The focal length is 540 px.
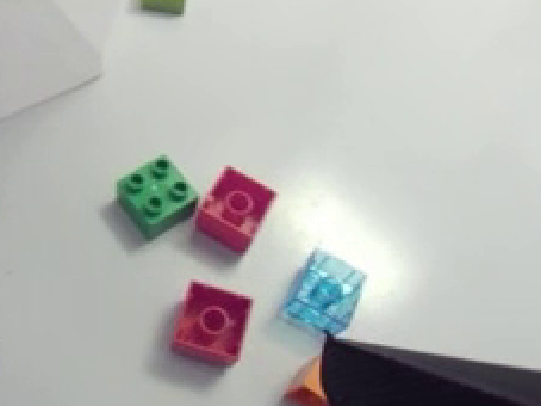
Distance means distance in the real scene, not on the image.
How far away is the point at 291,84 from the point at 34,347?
0.23m

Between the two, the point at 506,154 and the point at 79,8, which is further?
the point at 506,154

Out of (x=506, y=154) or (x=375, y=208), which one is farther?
(x=506, y=154)

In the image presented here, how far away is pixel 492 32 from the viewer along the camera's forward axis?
45.1 centimetres

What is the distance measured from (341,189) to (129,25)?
0.18 m

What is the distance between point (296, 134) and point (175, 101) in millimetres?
78

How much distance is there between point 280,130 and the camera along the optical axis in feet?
1.10

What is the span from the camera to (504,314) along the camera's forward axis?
1.027ft

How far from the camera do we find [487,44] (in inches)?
17.30

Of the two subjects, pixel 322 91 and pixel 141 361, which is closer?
pixel 141 361

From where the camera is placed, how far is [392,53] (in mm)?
397

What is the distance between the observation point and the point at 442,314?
0.991ft

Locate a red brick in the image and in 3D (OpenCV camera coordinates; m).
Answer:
[213,321], at (-0.026, 0.056, 0.253)

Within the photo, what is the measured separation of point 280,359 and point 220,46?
0.690 ft

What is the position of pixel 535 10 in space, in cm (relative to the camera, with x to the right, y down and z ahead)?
(28.7, -19.5, 49.6)

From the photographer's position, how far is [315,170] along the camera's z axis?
32.7cm

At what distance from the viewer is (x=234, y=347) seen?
0.25m

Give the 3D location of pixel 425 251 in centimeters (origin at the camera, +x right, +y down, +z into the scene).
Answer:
(9.5, 2.9, 31.9)
